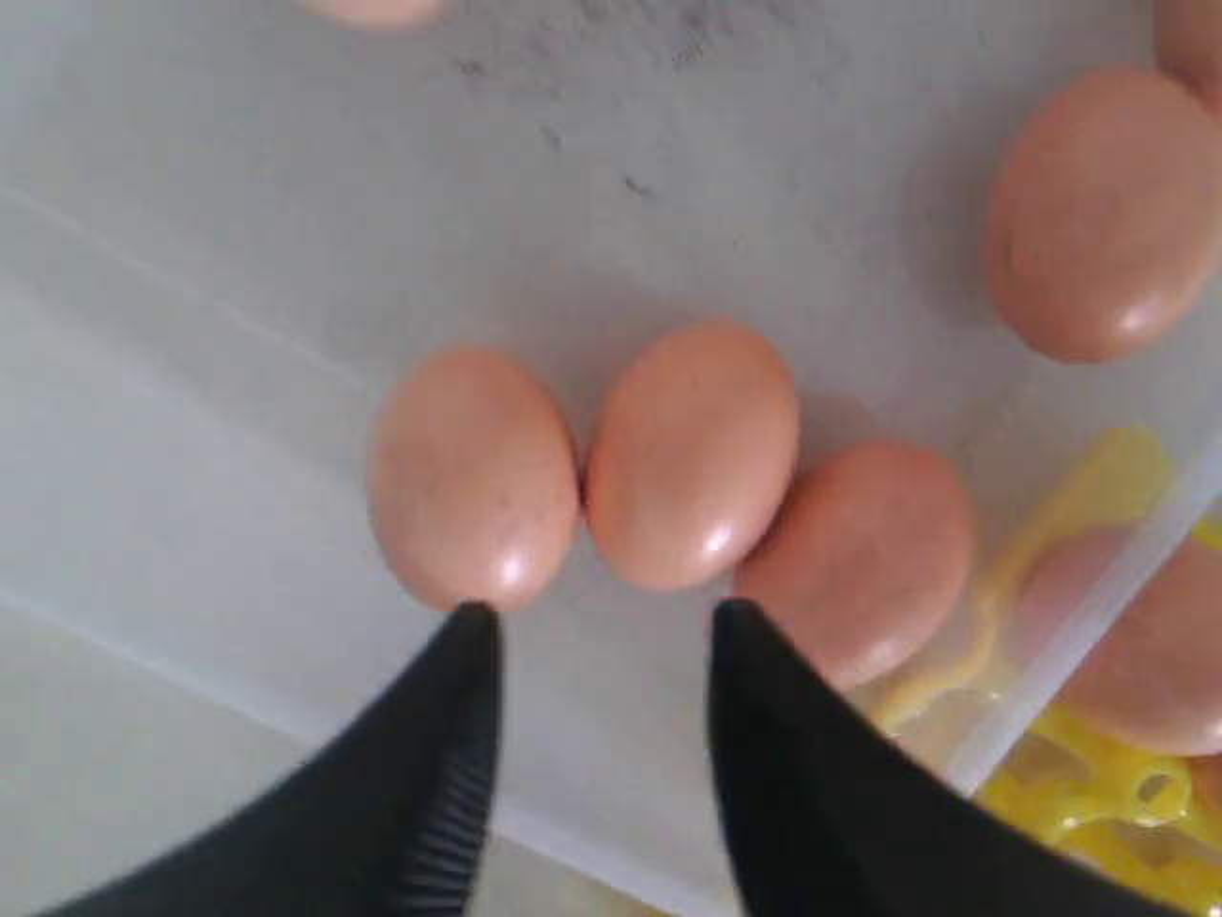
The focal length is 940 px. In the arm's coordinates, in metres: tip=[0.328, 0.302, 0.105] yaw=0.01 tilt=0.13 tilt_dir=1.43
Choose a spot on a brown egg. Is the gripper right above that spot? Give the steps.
Brown egg: at (1104, 209)
Spot straight below the gripper: (594, 513)
Error right in the picture ≈ 0.091 m
Error up in the picture ≈ 0.059 m
Picture right, in the arm's axes = (cos(yaw), sin(yaw)) = (cos(0.01), sin(0.01)) = (1.000, 0.010)
Picture up, in the arm's axes = (-sin(yaw), cos(yaw)) = (-0.010, 1.000)
Move = error right × picture right + error up × picture up = 0.091 × (1.000, 0.010) + 0.059 × (-0.010, 1.000) = (0.090, 0.060) m
Target = tip + move = (0.328, 0.302) + (0.090, 0.060) = (0.418, 0.362) m
Length of the move = √(0.090² + 0.060²) = 0.108 m
Lined up (within 0.02 m)? 0.108 ≥ 0.02, so no
